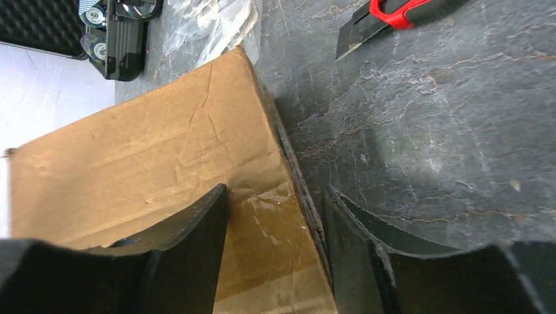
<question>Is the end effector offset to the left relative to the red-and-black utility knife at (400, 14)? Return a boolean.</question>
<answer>true</answer>
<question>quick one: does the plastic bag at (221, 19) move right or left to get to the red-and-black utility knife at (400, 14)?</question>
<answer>right</answer>
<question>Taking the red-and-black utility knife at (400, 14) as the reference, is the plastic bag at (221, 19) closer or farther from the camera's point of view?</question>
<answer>farther</answer>
